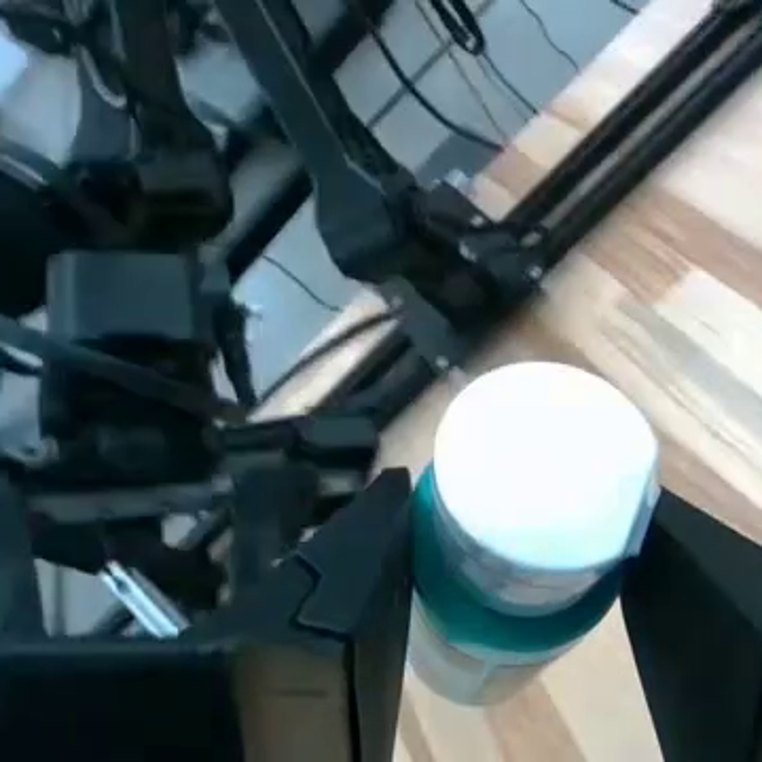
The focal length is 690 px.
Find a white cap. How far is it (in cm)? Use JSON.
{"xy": [545, 441], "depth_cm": 8.5}
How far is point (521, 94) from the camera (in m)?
1.506
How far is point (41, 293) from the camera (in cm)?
26.9
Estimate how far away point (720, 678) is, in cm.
7.0
